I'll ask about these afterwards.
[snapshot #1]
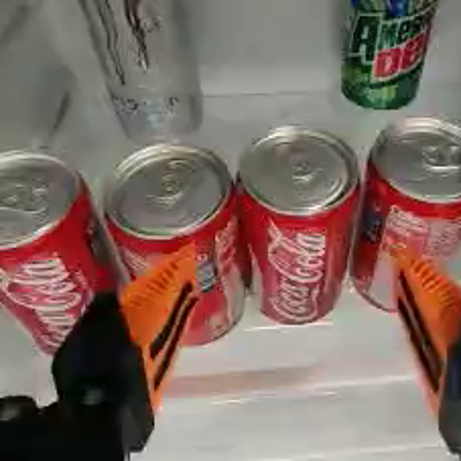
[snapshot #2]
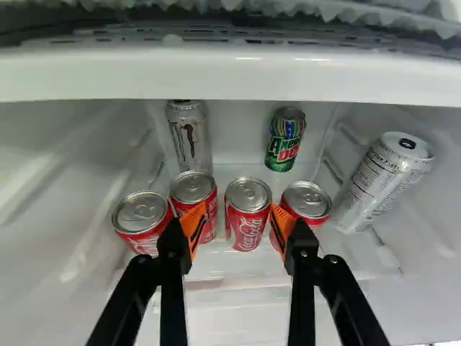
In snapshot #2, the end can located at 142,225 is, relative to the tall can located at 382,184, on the left.
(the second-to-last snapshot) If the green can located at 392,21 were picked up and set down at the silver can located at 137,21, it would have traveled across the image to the left.
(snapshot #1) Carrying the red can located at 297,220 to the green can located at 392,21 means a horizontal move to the right in the frame.
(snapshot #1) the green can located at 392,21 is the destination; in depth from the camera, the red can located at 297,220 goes farther
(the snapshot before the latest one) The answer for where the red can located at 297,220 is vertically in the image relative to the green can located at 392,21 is down.
